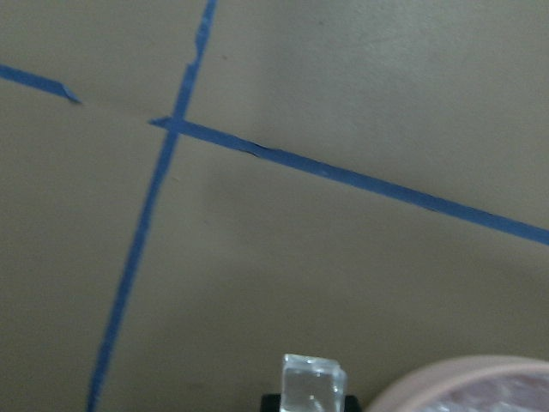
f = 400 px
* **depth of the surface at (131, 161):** 28.9 cm
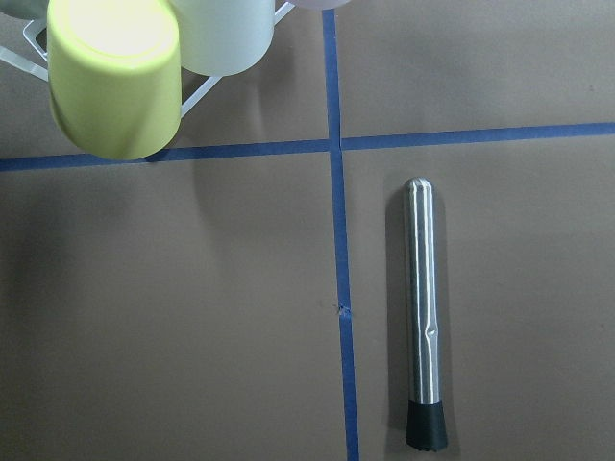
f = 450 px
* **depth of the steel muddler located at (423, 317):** 34.1 cm
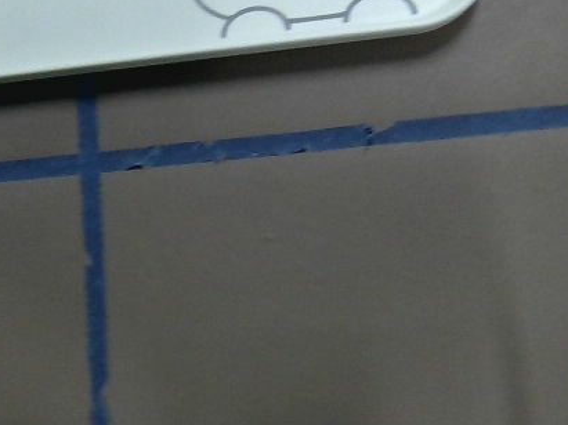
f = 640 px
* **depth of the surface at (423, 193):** 27.6 cm
